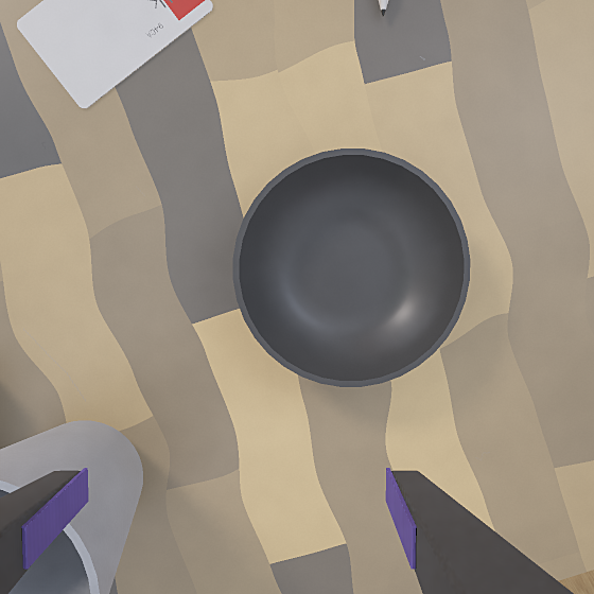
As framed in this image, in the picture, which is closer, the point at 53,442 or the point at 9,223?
the point at 53,442

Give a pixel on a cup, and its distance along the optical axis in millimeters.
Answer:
[94,520], 173 millimeters

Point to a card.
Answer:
(104,38)

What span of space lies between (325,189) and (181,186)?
0.246 feet

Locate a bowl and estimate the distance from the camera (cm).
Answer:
(351,267), 24.7 cm

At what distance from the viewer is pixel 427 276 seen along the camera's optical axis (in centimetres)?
24.1

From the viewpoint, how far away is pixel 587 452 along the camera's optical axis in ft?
0.861

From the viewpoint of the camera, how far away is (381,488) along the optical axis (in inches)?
10.23

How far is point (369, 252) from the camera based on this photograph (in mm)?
247

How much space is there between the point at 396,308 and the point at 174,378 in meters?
0.124

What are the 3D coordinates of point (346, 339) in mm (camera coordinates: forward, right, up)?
(246, 26, -22)

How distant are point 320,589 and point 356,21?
0.307m

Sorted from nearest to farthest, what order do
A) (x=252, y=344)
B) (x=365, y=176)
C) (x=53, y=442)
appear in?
(x=53, y=442) → (x=365, y=176) → (x=252, y=344)

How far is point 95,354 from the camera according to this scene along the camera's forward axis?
0.250m

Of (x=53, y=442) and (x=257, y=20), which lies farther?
(x=257, y=20)

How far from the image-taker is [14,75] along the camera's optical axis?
240mm

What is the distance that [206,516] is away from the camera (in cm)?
25.8

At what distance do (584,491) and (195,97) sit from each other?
302mm

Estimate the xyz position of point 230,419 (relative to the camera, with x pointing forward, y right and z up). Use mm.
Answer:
(255, -36, -66)

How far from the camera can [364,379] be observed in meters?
0.226
